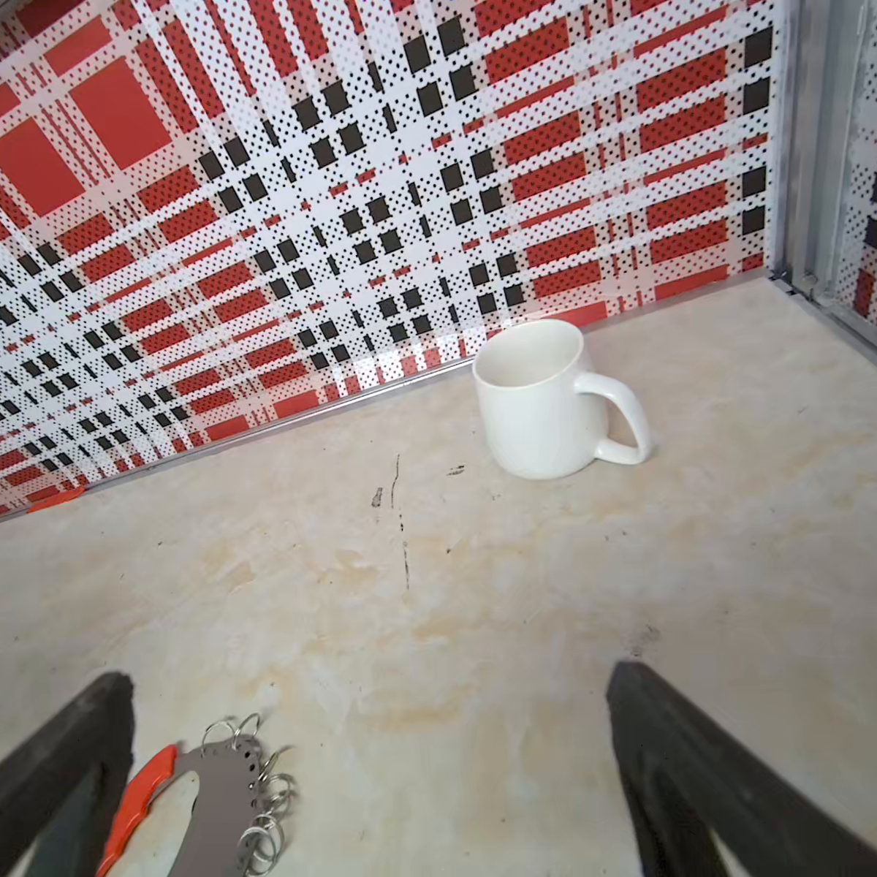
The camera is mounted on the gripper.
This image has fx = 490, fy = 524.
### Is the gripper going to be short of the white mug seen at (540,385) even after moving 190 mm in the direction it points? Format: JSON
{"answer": true}

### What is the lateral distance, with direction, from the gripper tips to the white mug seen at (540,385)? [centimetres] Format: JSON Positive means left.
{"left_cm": -11.8}

